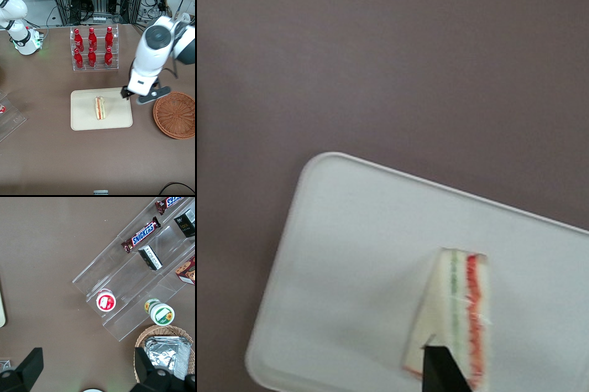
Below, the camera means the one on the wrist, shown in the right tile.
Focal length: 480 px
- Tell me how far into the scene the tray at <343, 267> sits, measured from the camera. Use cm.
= 51
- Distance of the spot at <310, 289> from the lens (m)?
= 0.51
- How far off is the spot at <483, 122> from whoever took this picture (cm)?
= 52
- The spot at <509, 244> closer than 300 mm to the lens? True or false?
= false
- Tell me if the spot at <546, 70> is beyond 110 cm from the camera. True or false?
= false
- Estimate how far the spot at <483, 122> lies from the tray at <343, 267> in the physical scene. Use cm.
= 21
